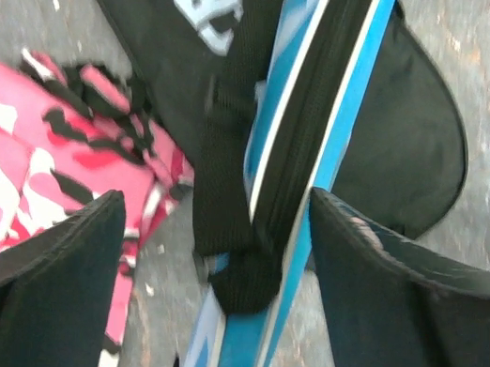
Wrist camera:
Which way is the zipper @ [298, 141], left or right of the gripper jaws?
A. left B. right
B.
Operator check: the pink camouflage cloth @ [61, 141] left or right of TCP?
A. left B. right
A.
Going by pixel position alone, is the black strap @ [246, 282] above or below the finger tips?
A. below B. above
A.
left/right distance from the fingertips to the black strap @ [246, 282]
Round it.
right 1 centimeter
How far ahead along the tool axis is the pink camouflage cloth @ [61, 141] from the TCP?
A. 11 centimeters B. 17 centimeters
B.
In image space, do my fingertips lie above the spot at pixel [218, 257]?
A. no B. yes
B.
